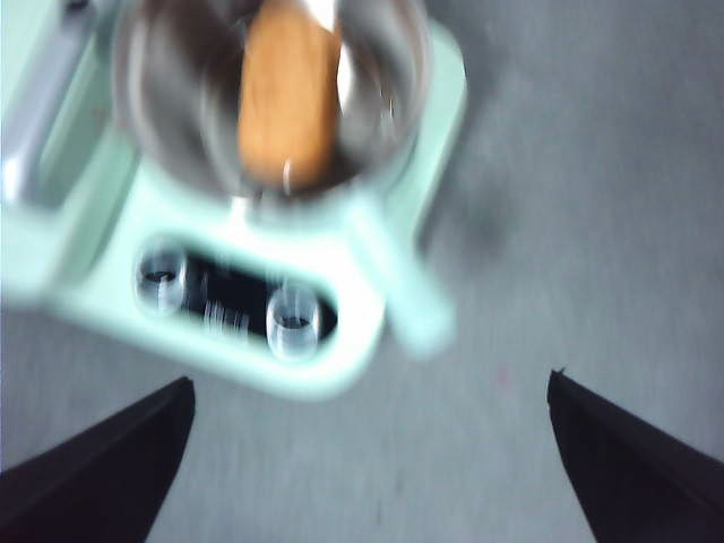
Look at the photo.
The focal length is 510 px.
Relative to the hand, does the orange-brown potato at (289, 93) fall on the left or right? Hmm, left.
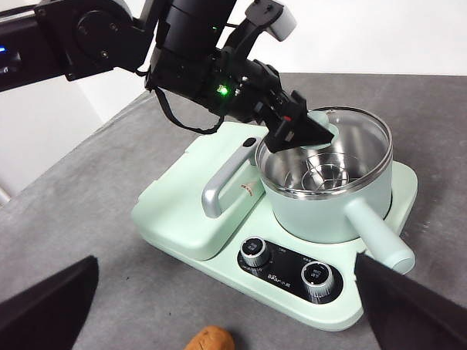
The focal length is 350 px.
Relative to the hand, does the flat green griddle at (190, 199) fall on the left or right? Hmm, left.
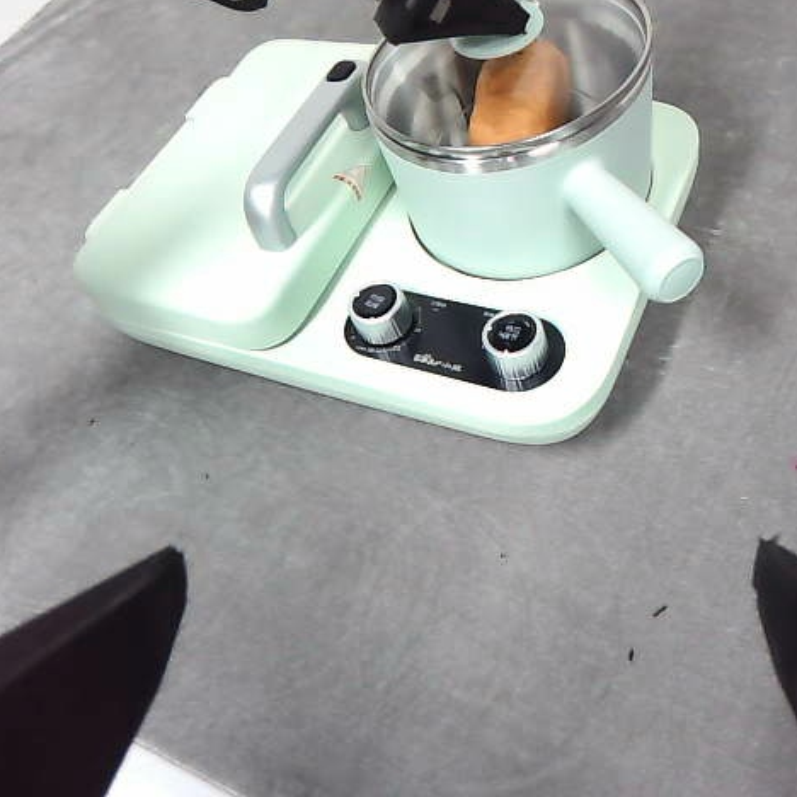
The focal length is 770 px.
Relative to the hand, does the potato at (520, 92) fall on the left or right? Hmm, right.
